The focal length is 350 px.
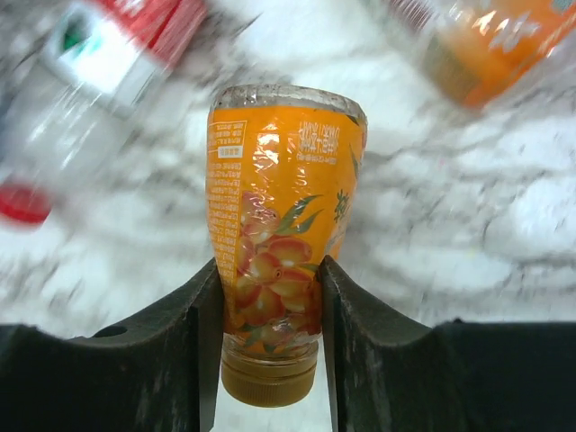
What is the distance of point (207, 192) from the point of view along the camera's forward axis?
0.13 meters

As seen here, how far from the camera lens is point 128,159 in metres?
0.25

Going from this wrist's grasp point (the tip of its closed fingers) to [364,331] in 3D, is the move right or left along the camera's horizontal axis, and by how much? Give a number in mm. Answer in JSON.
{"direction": "right", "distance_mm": 21}

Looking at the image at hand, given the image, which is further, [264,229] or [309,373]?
[309,373]

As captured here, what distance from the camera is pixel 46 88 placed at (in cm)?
20.0

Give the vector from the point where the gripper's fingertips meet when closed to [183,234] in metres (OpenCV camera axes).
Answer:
(-0.067, -0.009, 0.090)

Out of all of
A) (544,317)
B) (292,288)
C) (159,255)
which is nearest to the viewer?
(292,288)

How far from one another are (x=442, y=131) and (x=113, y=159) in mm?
219

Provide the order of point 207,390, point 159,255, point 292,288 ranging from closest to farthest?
point 207,390 → point 292,288 → point 159,255

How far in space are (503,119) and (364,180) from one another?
8.4 centimetres

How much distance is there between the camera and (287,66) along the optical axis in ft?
0.73

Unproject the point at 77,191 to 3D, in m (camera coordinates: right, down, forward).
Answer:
(-0.157, -0.020, 0.257)

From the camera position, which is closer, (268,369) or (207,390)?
(207,390)

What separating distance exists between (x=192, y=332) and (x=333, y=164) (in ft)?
0.22

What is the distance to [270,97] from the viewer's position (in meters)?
0.11

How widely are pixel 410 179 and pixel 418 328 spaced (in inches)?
5.83

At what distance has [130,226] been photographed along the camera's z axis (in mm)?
248

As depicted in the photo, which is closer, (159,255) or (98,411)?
(98,411)

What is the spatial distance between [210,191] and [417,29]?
0.12 m

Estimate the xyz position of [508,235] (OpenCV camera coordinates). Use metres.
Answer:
(0.123, 0.009, 0.197)

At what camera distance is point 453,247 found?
20.3cm

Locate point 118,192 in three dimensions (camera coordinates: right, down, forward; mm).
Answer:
(-123, -19, 249)

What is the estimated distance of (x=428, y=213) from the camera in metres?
0.21

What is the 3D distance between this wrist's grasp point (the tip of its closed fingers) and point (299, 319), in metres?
0.03

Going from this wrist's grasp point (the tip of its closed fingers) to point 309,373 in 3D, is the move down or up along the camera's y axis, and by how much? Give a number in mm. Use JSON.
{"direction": "down", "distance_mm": 39}

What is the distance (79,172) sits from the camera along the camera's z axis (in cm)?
23.4

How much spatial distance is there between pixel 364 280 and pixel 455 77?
0.12m
